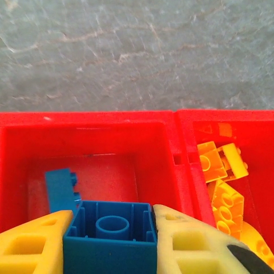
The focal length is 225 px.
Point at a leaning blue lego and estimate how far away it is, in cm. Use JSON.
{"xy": [60, 189], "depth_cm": 16.8}
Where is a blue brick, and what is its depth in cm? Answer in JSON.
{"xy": [113, 225], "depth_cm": 9.0}
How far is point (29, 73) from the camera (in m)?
0.230
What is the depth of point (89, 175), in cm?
20.6
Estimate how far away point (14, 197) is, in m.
0.153
